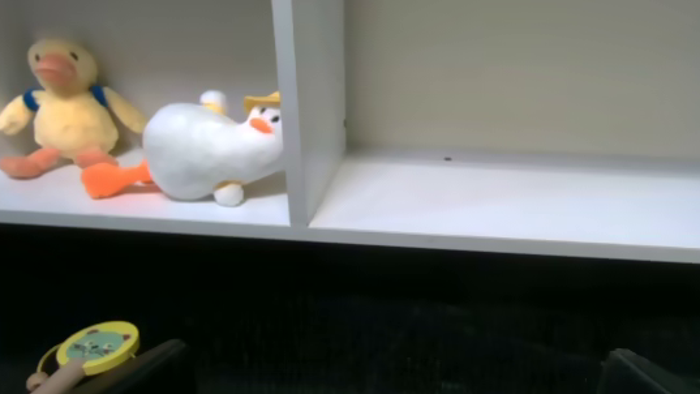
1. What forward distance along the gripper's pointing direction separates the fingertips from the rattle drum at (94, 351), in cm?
Around 13.9 cm forward.
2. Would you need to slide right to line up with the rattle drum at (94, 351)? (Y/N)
N
